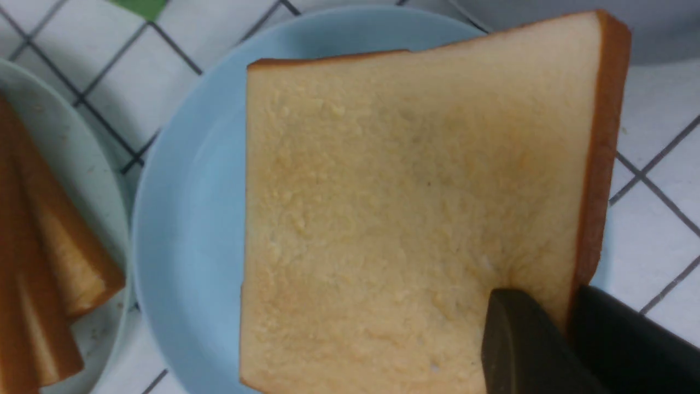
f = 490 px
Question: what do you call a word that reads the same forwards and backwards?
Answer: it's called a palindrome.

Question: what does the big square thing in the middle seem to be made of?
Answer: it seems to be made of bread.

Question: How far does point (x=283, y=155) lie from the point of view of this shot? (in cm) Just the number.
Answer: 15.5

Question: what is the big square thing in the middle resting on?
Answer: on a blue plate

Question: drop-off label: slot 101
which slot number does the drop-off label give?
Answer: the label gives slot 101.

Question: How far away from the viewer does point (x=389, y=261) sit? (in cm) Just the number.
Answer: 13.7

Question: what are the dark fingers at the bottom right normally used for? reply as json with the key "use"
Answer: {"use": "gripping and holding things"}

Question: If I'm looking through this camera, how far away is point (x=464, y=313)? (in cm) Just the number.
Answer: 12.3

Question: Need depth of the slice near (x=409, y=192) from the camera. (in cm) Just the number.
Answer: 13.1

